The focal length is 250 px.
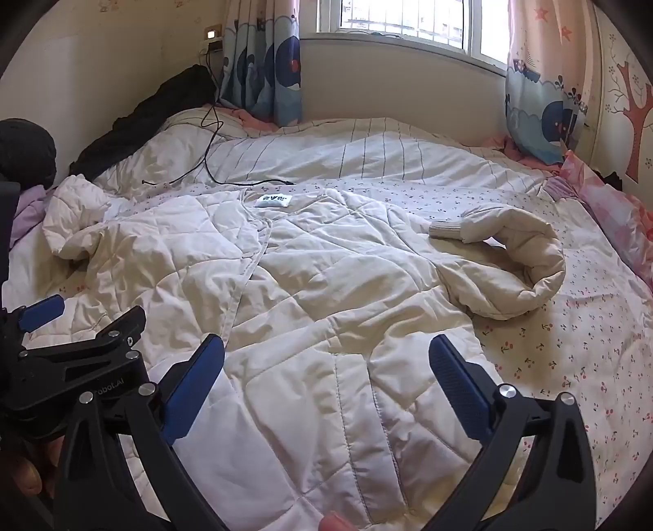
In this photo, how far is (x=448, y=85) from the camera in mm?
748

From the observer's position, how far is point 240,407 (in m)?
0.147

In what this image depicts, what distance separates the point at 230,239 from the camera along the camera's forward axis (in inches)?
13.62

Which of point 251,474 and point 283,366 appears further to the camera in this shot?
point 283,366

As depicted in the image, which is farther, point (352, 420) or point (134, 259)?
point (134, 259)

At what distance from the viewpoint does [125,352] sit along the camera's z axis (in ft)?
0.284

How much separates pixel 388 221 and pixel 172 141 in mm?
683

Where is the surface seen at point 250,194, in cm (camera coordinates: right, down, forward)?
(-15.1, -14.6, 48.4)

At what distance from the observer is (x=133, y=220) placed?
28.7 centimetres

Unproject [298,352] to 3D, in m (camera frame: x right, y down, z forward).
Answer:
(-0.020, 0.067, 0.187)

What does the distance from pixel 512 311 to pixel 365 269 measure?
17.4cm

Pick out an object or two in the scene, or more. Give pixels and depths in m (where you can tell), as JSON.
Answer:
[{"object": "ribbed cuff", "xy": [444, 229], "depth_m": 0.316}, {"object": "cherry-print sheet", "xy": [571, 347]}]

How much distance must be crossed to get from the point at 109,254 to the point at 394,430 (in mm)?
382

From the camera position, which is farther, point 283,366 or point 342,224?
point 342,224

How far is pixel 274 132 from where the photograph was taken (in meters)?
0.797

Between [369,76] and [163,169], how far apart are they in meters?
0.815

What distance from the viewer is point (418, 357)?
173 mm

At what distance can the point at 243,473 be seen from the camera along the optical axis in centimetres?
11.3
